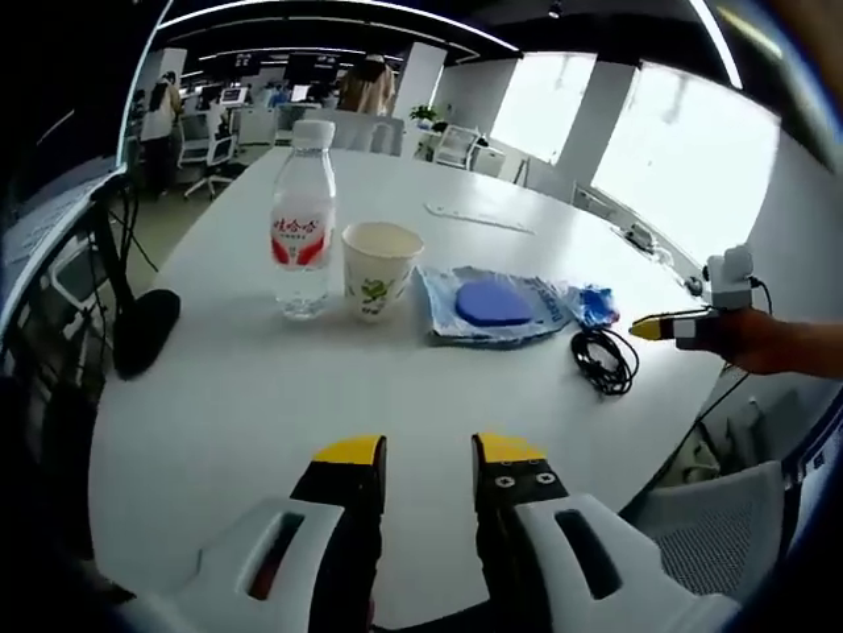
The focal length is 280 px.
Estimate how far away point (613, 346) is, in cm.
34.5
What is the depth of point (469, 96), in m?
4.220
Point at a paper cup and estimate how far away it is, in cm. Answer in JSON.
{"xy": [376, 263], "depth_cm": 21.8}
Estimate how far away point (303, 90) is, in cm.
211.5
